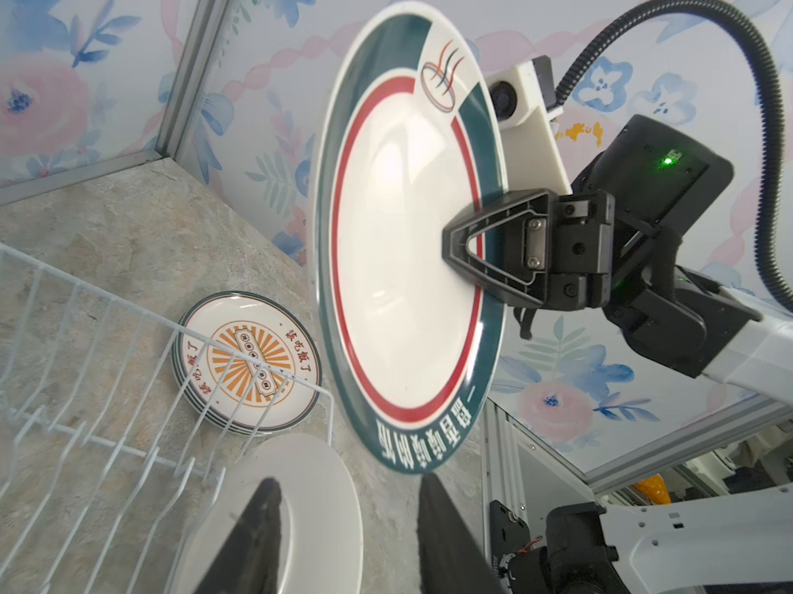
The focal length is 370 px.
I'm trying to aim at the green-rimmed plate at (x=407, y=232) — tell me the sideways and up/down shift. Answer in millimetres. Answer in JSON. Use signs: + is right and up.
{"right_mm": 32, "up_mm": 31}
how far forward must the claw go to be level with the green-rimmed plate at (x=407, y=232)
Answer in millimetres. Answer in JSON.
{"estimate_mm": 101}
